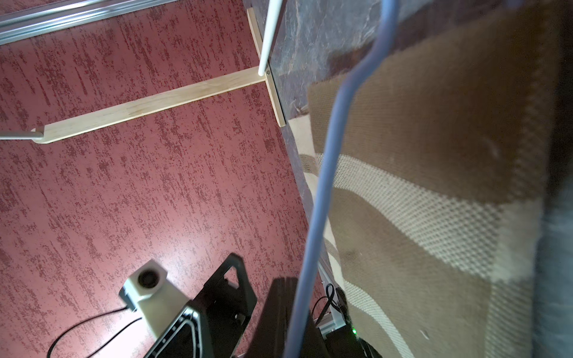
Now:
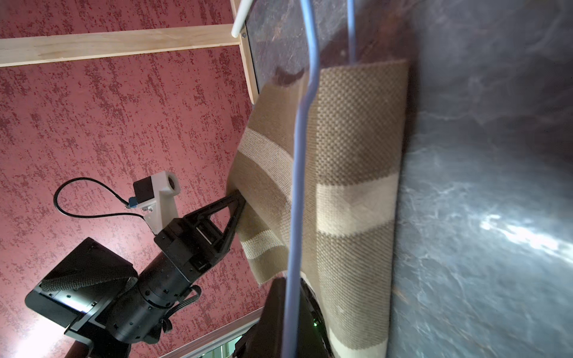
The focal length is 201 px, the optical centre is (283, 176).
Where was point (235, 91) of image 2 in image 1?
[266, 118]
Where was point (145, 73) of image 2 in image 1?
[196, 115]
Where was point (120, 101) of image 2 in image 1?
[178, 139]
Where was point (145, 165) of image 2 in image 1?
[197, 189]
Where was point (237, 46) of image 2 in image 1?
[264, 82]
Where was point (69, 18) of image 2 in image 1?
[145, 84]
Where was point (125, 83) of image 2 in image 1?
[181, 125]
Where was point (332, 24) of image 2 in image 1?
[324, 57]
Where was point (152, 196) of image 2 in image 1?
moved
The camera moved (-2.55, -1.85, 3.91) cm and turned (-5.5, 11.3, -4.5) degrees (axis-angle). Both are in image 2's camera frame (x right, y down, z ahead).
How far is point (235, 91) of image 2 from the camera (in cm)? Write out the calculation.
Match in image 1: (266, 118)
Lens distortion: small, but non-square pixels can throw off triangulation
Depth ≈ 51.7 cm
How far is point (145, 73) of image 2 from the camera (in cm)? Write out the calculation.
Match in image 1: (196, 115)
Lens distortion: small, but non-square pixels can throw off triangulation
Depth ≈ 44.1 cm
